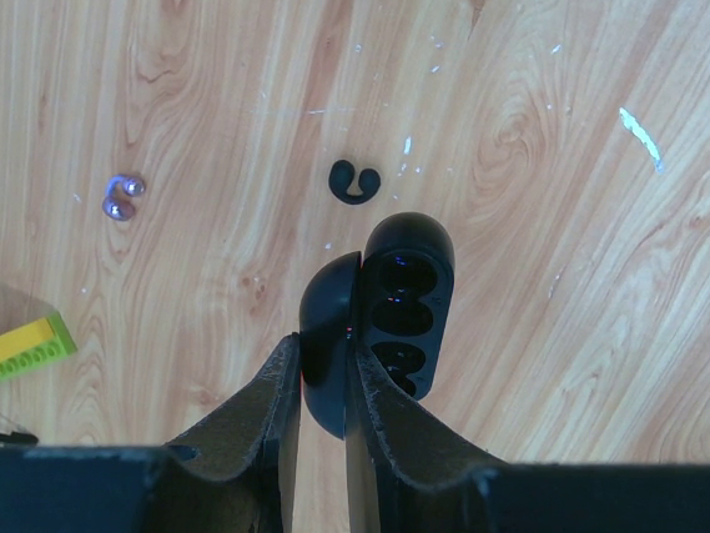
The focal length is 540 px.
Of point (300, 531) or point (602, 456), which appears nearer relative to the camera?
point (602, 456)

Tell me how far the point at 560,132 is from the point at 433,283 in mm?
155

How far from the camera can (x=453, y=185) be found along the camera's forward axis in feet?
0.911

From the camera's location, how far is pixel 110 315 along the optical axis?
0.362 meters

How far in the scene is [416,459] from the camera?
0.231 feet

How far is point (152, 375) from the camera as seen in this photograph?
0.365 meters

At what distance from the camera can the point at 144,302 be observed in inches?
13.85

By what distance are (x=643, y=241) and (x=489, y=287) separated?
7.4 cm

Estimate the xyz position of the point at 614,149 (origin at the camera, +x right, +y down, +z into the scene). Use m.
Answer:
(0.118, -0.054, 0.254)

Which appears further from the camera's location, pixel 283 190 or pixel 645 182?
pixel 283 190

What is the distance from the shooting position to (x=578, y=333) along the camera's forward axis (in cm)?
27.9

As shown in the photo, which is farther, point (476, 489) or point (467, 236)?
point (467, 236)

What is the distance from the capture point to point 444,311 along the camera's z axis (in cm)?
14.6

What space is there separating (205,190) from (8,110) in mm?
152

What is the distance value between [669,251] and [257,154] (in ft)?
0.701

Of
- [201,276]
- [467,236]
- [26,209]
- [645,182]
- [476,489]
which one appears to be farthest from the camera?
[26,209]

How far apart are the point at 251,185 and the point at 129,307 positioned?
0.420 feet

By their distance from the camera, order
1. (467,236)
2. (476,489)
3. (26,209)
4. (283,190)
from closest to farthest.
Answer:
(476,489) → (467,236) → (283,190) → (26,209)

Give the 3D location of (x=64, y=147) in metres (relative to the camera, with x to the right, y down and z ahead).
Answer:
(-0.187, -0.076, 0.338)

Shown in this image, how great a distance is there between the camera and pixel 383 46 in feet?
0.886

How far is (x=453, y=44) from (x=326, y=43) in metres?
0.064

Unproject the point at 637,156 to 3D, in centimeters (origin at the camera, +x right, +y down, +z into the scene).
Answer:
(12.8, -5.0, 25.2)

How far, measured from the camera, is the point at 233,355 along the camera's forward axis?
1.122 ft
